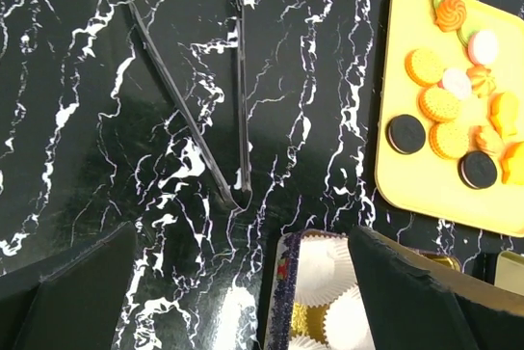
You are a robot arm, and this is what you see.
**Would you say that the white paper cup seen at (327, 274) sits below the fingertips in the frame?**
Yes

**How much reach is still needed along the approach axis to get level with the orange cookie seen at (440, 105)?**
~11.0 in

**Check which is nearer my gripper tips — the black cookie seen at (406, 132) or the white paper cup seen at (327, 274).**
The white paper cup

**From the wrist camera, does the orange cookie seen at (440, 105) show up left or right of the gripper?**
Right

